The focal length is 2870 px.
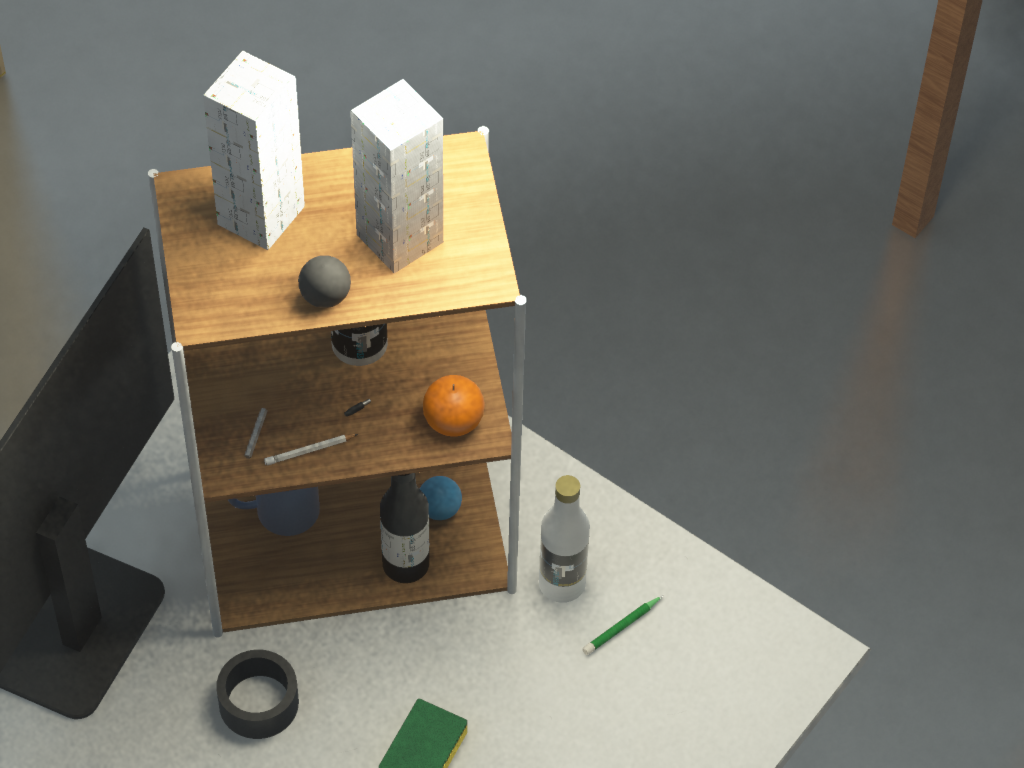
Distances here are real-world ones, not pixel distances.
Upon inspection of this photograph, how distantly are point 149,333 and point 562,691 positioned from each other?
2.214ft

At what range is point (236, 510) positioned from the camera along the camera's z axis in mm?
3686

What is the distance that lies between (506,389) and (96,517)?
1376mm

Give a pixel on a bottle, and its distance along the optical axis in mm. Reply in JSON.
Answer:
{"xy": [564, 544], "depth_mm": 3512}

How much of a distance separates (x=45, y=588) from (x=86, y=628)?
0.127 m

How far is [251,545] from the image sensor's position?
12.000 feet

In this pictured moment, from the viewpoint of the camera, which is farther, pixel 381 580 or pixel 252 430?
pixel 381 580

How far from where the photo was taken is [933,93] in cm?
467.9

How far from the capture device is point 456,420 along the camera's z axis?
3338 mm

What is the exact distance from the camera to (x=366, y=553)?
3.653 meters

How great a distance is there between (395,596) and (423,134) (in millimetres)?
833

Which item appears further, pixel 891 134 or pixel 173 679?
pixel 891 134

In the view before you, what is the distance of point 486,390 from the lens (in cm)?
342.3

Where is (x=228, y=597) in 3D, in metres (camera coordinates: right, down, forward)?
(-0.358, 0.269, 3.614)

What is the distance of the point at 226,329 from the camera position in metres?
3.088

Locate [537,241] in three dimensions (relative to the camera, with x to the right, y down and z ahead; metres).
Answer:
(0.044, -0.247, 4.970)

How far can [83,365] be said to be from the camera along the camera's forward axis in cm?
330.0

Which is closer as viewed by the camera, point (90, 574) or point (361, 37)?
point (90, 574)

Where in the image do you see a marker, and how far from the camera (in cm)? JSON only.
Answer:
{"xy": [619, 626], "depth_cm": 359.7}
